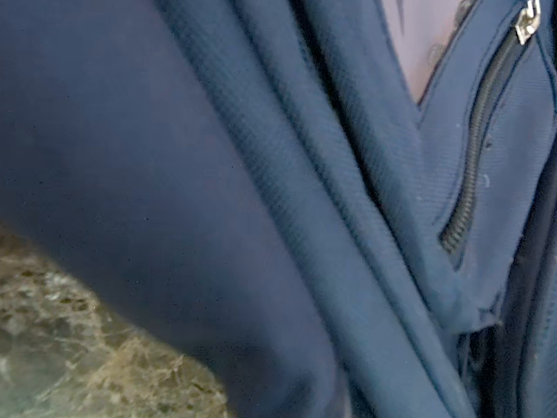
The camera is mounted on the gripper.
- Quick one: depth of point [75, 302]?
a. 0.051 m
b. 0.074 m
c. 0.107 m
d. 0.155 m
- d.
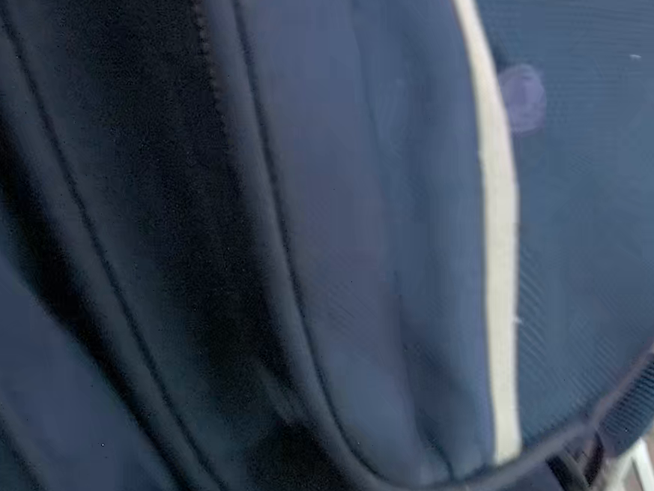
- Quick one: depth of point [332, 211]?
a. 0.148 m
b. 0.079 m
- b.
